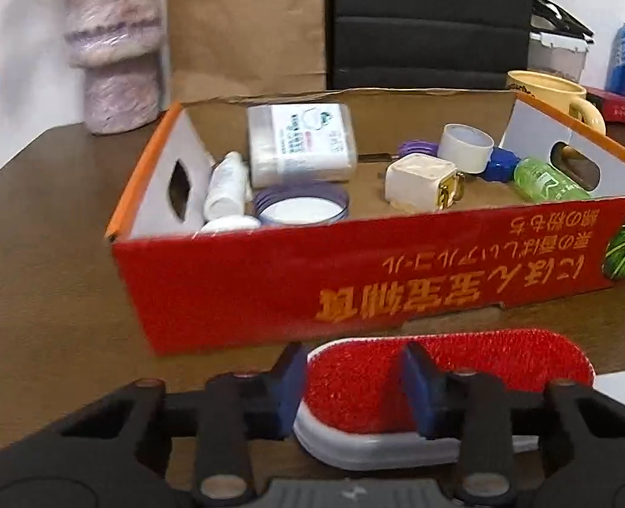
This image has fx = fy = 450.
<question>Tell me how far into the scene the red cardboard box @ [389, 266] sits, measured from the camera. I need it in inches. A rough figure will do. Answer in a sentence.</question>
<answer>The camera's distance to the red cardboard box @ [389, 266] comes out to 8 in.</answer>
<question>Of the tape roll @ [466, 146] and the brown paper bag @ [245, 7], which is a longer way from the camera? Answer in a sentence.</question>
<answer>Measured from the camera, the farther of the tape roll @ [466, 146] and the brown paper bag @ [245, 7] is the brown paper bag.</answer>
<question>Depth estimate for the spot at [155, 216], please. I need it in inches. A rough figure will do. Answer in a sentence.</question>
<answer>The camera's distance to the spot at [155, 216] comes out to 9 in.</answer>
<question>depth of the spot at [601, 262] relative to the spot at [448, 355], how much more
I need it in inches. A rough figure will do. Answer in a sentence.</question>
<answer>Compared with the spot at [448, 355], the spot at [601, 262] is farther from the lens by 3 in.</answer>
<question>If I'm looking through this camera, how far away is the spot at [304, 252] in inches? A rough figure will do. Answer in a sentence.</question>
<answer>The range from the camera to the spot at [304, 252] is 8 in.</answer>
<question>From the camera's point of view, is the spot at [102, 344] more than 7.1 in away? Write 1 for yes and 0 for no.</question>
<answer>1</answer>
